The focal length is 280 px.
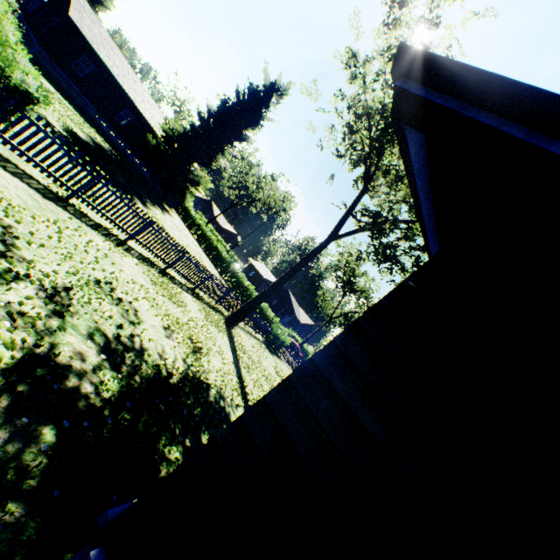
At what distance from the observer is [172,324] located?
363 inches

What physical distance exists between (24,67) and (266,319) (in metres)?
24.8

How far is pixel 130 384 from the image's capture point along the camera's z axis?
537 centimetres

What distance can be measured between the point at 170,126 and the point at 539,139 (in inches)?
1443

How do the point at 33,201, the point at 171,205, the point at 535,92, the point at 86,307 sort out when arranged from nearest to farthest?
1. the point at 535,92
2. the point at 86,307
3. the point at 33,201
4. the point at 171,205

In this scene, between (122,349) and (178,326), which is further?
(178,326)

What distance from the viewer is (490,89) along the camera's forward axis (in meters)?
1.20

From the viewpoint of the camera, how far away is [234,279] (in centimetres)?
3400

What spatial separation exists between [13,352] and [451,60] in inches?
211

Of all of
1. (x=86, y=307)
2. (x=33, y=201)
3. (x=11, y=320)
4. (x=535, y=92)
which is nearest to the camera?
(x=535, y=92)

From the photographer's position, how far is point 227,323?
16562 millimetres

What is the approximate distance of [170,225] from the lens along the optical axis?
25.1 m

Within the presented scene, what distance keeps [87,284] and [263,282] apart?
6014 cm

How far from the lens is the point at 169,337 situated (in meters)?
8.38

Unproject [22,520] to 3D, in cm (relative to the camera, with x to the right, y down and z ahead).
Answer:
(-244, 228, 265)

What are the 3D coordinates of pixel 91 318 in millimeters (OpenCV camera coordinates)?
(-3864, 780, 5738)

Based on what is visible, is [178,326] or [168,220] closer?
[178,326]

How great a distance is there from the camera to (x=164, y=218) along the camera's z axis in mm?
24812

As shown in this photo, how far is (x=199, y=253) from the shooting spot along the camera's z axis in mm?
29031

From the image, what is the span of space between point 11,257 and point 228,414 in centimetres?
636

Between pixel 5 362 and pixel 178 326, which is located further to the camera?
pixel 178 326

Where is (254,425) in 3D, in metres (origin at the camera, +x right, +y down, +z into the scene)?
(-0.19, 1.10, 2.11)

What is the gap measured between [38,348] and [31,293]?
122 cm
